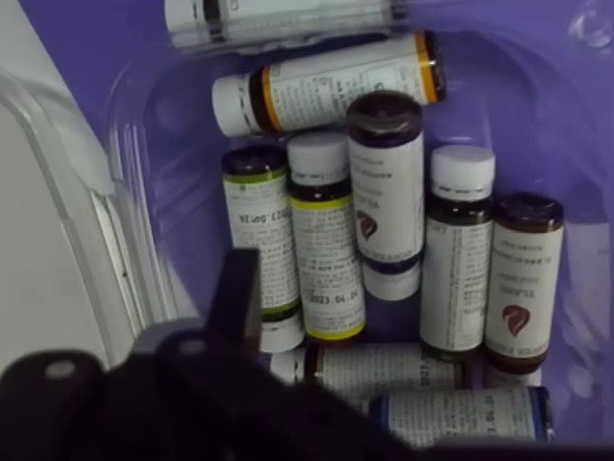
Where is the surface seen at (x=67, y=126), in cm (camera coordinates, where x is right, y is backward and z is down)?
(-9.4, -29.1, -4.1)

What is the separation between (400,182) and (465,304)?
0.059 meters

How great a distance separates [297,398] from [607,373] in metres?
0.235

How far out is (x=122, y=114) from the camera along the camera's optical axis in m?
0.285

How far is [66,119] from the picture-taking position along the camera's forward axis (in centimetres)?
29.0

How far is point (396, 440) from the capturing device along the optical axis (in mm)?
90

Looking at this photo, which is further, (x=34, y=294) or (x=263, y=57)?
(x=34, y=294)

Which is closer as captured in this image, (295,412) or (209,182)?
(295,412)

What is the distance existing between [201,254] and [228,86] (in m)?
0.078

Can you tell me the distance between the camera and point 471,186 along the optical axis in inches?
9.86

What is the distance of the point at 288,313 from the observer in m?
0.287

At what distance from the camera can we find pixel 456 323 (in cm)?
27.1

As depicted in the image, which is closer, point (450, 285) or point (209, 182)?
point (450, 285)

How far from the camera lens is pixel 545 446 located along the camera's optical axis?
3.85 inches

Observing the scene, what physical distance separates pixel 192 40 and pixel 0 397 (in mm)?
168

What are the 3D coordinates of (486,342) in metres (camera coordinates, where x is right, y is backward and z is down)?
(0.067, -0.279, 0.042)

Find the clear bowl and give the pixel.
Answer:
(609, 90)

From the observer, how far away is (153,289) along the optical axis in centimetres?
31.5
